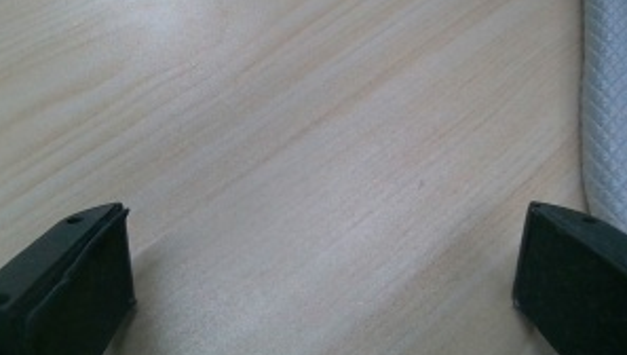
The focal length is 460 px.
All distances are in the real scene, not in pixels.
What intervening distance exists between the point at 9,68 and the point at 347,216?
0.360 ft

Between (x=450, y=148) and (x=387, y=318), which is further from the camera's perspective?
(x=450, y=148)

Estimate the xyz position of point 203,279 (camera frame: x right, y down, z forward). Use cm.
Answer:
(-2.5, 2.4, 10.3)

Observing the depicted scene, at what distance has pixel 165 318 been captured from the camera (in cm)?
9.8

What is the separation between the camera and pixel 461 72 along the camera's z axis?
0.14m

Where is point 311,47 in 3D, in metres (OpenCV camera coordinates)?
(-0.001, -0.040, 0.143)

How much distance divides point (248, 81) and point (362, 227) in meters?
0.06

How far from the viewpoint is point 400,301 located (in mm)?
104

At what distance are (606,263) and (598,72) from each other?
0.09 metres

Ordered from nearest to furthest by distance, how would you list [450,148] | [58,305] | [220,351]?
[58,305] → [220,351] → [450,148]

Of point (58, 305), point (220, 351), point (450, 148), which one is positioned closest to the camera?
point (58, 305)

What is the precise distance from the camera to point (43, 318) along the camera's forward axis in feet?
0.19

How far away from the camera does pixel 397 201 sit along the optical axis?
0.384 ft

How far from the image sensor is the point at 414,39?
147mm

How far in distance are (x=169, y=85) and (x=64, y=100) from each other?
0.03 metres

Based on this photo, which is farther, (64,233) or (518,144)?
(518,144)

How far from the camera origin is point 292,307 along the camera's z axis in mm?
102

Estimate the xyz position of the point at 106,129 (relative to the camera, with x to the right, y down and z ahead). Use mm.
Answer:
(-57, -13, 123)

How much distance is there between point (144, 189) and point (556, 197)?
105mm

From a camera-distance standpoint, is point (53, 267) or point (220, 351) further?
point (220, 351)

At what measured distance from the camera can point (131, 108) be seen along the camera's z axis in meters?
0.13

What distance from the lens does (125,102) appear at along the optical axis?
0.419 feet

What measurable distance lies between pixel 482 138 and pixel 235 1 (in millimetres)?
89
